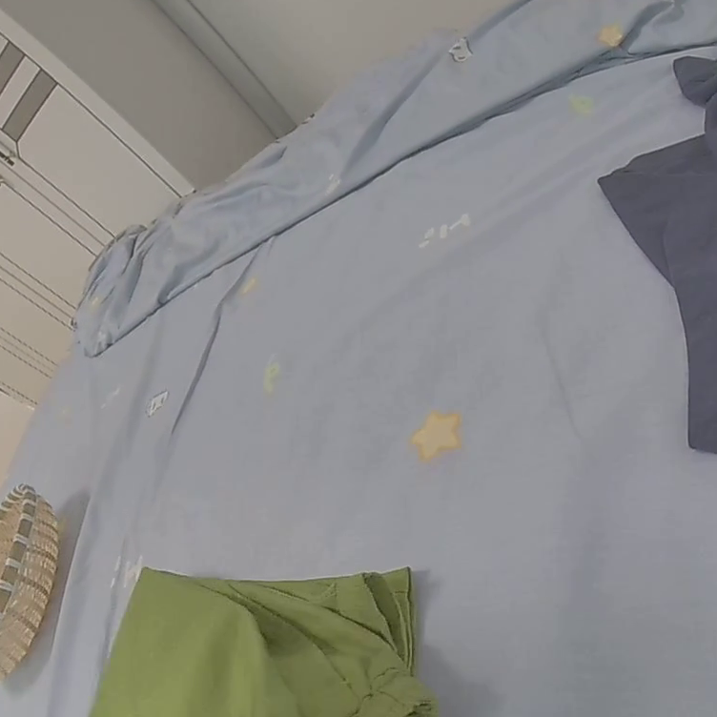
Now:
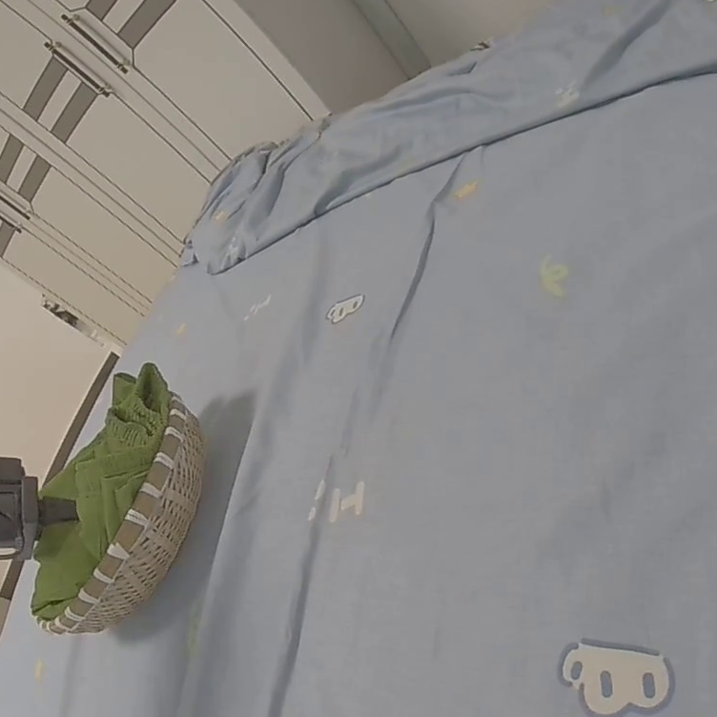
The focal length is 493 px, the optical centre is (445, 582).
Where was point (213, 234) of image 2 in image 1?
[89, 318]
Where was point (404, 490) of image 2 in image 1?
[161, 562]
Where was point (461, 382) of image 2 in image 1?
[201, 472]
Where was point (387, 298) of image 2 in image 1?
[179, 395]
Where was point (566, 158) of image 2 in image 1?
[317, 249]
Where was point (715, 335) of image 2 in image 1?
[347, 415]
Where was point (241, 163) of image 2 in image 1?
[114, 248]
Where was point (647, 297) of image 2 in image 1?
[317, 387]
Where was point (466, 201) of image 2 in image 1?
[245, 297]
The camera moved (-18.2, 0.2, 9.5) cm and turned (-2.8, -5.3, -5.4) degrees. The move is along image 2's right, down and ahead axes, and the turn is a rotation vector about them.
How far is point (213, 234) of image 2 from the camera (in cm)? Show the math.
In image 1: (89, 318)
Lens distortion: too large to triangulate
Depth ≈ 79.7 cm
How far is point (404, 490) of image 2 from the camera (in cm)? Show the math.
In image 1: (161, 562)
Lens distortion: too large to triangulate
Depth ≈ 32.3 cm
